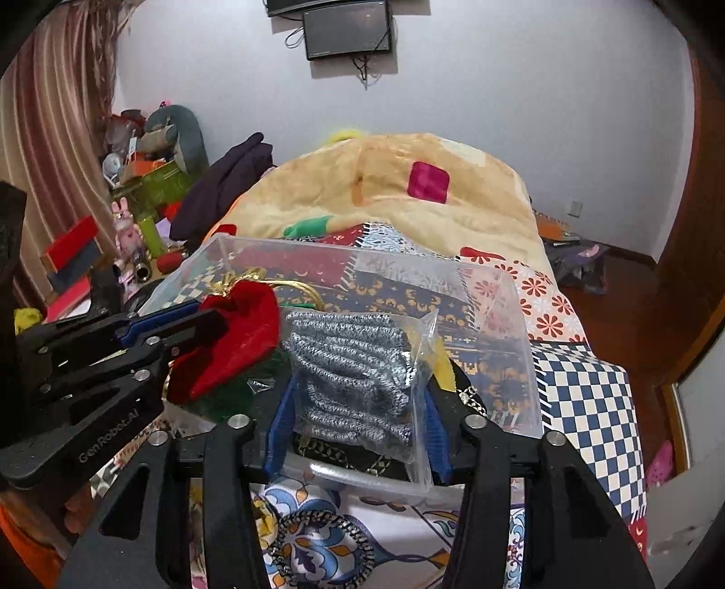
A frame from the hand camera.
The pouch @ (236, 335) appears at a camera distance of 13.4 cm.
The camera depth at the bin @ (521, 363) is 13.2 cm.
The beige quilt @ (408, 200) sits 51.2 cm from the camera.
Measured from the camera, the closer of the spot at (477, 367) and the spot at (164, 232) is the spot at (477, 367).
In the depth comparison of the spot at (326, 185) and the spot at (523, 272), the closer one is the spot at (523, 272).
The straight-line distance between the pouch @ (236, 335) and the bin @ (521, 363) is 15.3 cm.
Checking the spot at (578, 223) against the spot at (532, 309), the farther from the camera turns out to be the spot at (578, 223).
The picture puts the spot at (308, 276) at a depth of 23.1 cm.
